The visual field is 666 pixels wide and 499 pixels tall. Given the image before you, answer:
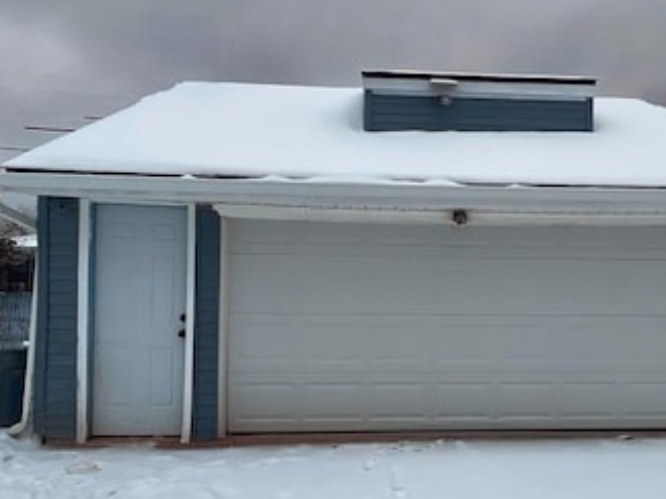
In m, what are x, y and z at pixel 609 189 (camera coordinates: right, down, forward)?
(2.42, -0.53, 5.34)

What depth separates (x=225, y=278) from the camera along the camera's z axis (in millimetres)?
5932

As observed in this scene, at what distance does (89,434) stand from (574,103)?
6150 mm

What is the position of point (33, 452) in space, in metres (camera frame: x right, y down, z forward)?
(-2.37, 1.66, 5.53)

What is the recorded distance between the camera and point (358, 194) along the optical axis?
5.48 metres

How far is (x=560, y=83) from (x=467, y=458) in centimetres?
469

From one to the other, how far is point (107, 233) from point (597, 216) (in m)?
4.32

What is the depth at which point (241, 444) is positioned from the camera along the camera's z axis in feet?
18.6

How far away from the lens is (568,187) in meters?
5.36

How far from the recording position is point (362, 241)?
6.01 meters

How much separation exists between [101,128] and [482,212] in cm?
378

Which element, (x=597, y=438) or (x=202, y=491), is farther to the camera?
(x=597, y=438)

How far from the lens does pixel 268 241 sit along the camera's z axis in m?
6.04

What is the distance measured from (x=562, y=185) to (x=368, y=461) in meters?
2.84

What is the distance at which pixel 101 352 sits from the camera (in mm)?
5928

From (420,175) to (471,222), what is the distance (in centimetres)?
63

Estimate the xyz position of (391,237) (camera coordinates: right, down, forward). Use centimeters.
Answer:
(57, -11, 601)

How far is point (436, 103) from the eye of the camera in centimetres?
742

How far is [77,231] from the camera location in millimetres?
5865
